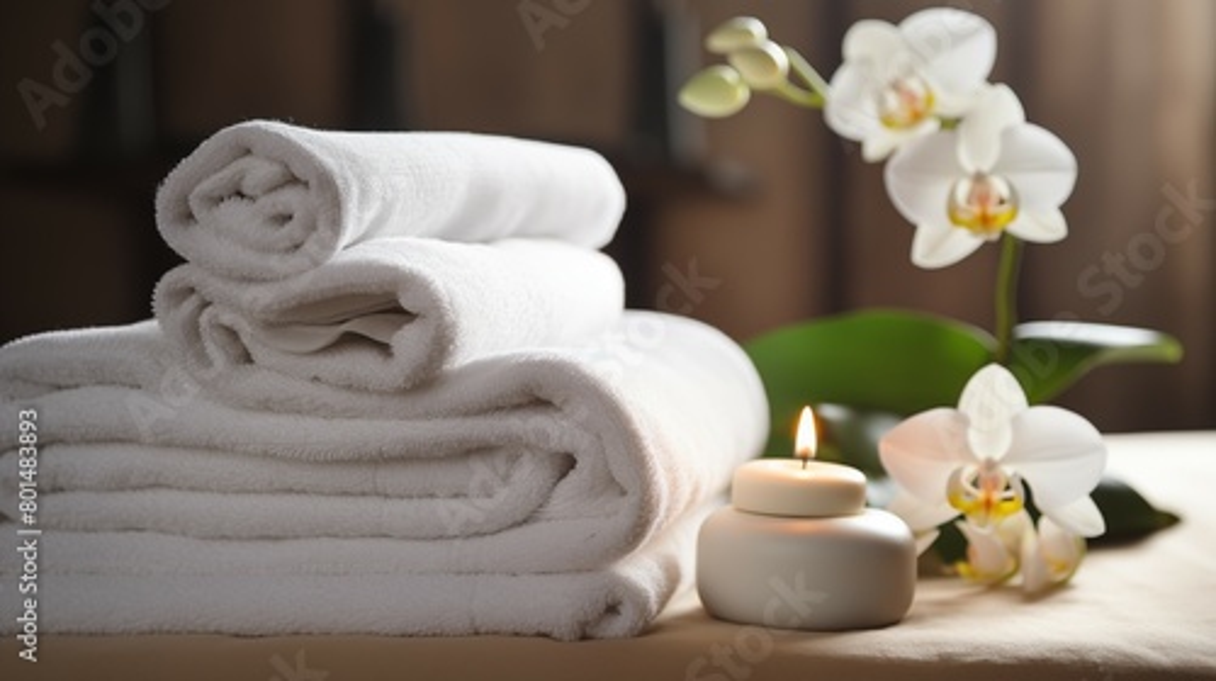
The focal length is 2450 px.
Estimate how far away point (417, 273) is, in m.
0.83
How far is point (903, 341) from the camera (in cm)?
111.9
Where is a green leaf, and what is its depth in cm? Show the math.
Location: (867, 366)
Edges: (762, 378), (991, 349)
Span in pixels = sqrt((991 - 762)^2 + (378 - 349)^2) = 231 px
True span: about 10.6 cm
Distance from the camera = focal length * true span / span in pixels = 2450 * 10.6 / 231 = 112.4 cm
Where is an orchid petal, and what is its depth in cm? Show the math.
Location: (1056, 456)
Edges: (1029, 409), (1081, 497)
Span in pixels = sqrt((1081 - 1029)^2 + (497 - 409)^2) = 102 px
True span: about 3.9 cm
Distance from the camera = focal length * true span / span in pixels = 2450 * 3.9 / 102 = 93.7 cm
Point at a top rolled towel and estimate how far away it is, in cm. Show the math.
Location: (375, 195)
Edges: (156, 205), (618, 186)
Span in pixels = sqrt((618 - 156)^2 + (205 - 186)^2) = 462 px
True span: about 16.3 cm
Distance from the camera = focal length * true span / span in pixels = 2450 * 16.3 / 462 = 86.4 cm
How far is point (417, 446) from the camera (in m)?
0.85
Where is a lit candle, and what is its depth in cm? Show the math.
Location: (806, 548)
Edges: (701, 528), (915, 572)
Span in pixels = sqrt((915 - 701)^2 + (572 - 528)^2) = 218 px
True span: about 7.7 cm
Distance from the camera = focal length * true span / span in pixels = 2450 * 7.7 / 218 = 86.5 cm
